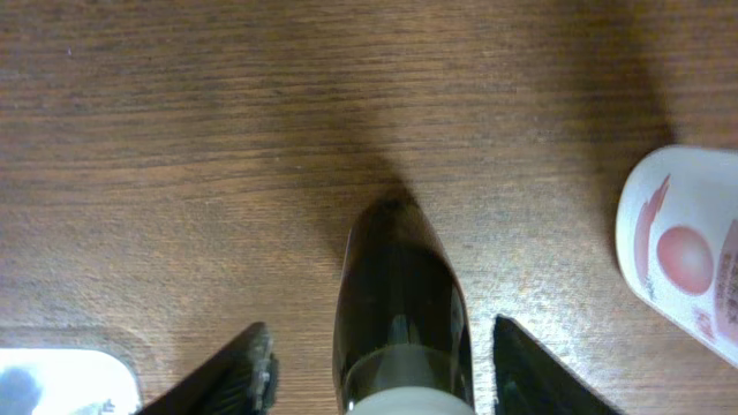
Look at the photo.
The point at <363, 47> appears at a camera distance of 13.5 cm.
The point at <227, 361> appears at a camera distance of 7.1 cm.
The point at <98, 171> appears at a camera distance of 14.8 cm.
